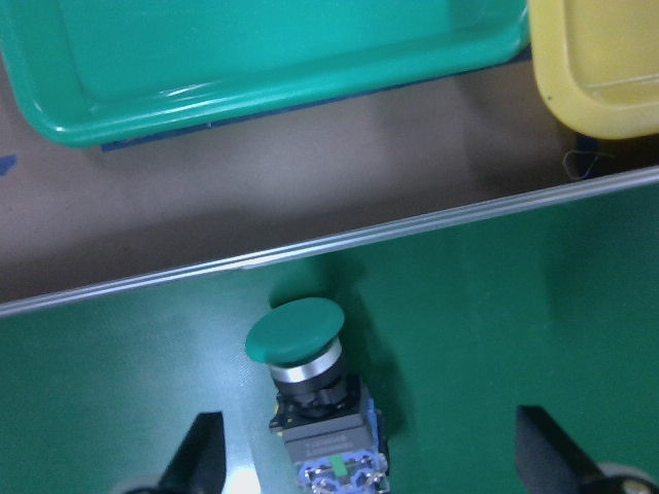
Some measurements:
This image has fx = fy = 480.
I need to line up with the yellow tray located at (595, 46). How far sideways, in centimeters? 11.3 cm right
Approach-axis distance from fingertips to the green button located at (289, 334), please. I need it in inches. 1.1 in
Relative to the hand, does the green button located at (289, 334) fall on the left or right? Left
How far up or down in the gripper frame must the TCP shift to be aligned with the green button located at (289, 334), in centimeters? 2.1 cm up
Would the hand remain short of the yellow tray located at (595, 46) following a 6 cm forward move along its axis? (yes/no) Yes
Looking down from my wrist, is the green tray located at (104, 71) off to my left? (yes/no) Yes
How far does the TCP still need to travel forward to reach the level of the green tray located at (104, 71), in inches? 4.1 in
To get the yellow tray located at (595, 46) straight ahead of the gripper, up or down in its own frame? Up
